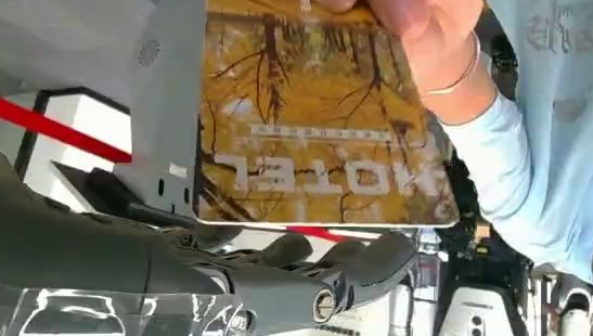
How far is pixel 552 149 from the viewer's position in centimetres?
61.1

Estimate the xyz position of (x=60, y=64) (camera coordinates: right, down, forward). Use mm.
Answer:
(-1424, -627, 2774)

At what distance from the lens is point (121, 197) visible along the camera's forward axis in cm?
123.2

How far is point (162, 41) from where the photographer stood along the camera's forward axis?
1404mm

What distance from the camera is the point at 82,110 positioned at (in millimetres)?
3196

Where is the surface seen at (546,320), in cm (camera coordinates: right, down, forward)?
(87.3, 52.8, 166.3)

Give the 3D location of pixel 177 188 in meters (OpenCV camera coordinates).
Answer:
(-0.341, 0.055, 1.353)

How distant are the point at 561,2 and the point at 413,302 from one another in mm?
1436

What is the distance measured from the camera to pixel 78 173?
1.282 metres

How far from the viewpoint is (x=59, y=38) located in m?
2.446

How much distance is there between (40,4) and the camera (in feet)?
7.019

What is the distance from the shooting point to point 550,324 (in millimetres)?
1647

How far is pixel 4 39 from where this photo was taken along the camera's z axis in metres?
2.502

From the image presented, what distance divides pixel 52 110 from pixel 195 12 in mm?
2302
